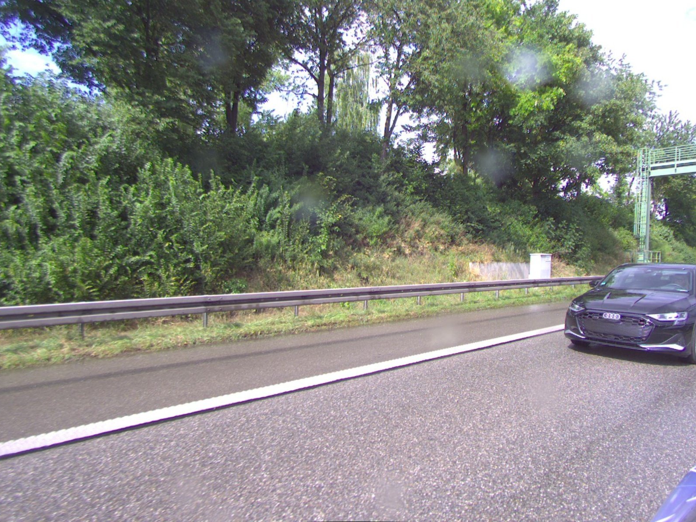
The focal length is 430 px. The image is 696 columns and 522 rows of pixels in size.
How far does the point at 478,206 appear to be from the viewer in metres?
22.4

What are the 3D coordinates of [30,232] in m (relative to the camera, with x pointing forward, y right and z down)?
(9.03, -6.52, -0.57)

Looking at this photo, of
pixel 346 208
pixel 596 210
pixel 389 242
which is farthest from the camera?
pixel 596 210

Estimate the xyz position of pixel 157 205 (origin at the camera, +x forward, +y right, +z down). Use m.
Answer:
(10.96, -4.79, -1.34)

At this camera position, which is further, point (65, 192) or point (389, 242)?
point (389, 242)

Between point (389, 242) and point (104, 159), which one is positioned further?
point (389, 242)

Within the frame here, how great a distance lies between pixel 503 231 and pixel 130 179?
701 inches

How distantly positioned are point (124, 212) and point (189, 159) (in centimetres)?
360

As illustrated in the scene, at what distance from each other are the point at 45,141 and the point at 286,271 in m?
6.54

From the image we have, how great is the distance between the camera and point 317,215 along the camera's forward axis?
1377 cm

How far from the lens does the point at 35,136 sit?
981 cm

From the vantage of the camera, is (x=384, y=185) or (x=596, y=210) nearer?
(x=384, y=185)

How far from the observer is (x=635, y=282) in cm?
823

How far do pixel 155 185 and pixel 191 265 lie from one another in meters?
2.67

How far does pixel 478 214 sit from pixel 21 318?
19700 millimetres

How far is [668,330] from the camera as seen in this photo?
594 centimetres

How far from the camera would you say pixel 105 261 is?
9320mm

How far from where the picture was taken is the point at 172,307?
295 inches

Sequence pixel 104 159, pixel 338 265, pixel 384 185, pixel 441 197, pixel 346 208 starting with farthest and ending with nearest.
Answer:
pixel 441 197, pixel 384 185, pixel 346 208, pixel 338 265, pixel 104 159

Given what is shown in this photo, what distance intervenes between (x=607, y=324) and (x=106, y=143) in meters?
10.7

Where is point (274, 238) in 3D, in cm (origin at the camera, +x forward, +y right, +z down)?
(1292, -220, -65)

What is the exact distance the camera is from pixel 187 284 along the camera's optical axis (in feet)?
34.9

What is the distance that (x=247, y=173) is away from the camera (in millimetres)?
13902
